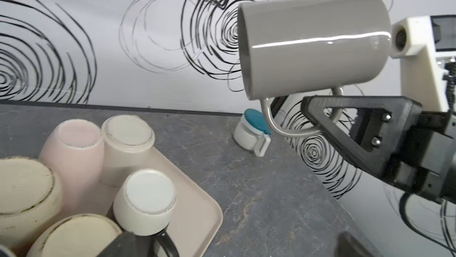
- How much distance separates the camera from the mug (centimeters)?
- Somewhere near 18.9cm.
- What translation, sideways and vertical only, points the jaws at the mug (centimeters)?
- Move 6.1cm right and 4.2cm up to align with the mug.
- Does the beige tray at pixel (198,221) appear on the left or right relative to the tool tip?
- Left, as far as I can tell.
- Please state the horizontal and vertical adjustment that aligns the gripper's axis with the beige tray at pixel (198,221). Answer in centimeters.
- The in-plane displacement from the gripper axis to the beige tray at pixel (198,221) amounts to 6.1cm left and 27.4cm down.
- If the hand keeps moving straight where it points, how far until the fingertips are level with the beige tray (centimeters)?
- 23.3cm from the fingertips.
